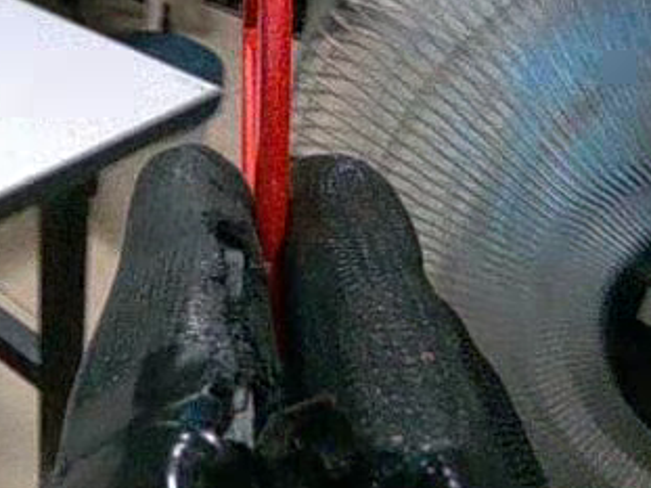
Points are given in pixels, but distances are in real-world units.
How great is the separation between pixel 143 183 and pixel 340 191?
0.019 metres

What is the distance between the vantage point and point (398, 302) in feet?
0.231

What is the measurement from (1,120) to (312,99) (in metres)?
0.172

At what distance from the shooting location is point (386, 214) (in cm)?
8.1

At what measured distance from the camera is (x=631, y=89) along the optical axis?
0.287 m

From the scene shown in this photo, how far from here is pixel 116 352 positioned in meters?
0.063

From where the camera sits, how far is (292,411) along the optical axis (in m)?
0.065

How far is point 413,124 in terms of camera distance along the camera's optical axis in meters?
0.324

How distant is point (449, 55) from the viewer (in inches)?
12.29

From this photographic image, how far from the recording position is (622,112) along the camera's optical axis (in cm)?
28.9

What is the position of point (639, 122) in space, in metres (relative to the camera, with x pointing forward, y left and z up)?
(0.287, -0.099, 0.040)

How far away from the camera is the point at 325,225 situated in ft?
0.259

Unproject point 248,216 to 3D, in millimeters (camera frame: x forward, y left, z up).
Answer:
(76, 7, 2)

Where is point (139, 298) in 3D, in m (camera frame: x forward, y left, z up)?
(0.066, 0.014, -0.004)
